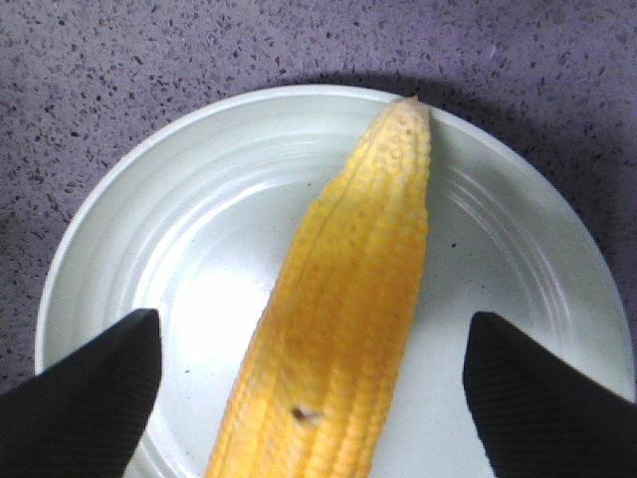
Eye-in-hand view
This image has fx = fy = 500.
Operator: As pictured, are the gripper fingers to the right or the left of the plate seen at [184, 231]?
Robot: right
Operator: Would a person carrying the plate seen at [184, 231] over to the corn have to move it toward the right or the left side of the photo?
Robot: right
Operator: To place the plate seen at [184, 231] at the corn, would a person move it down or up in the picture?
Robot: down
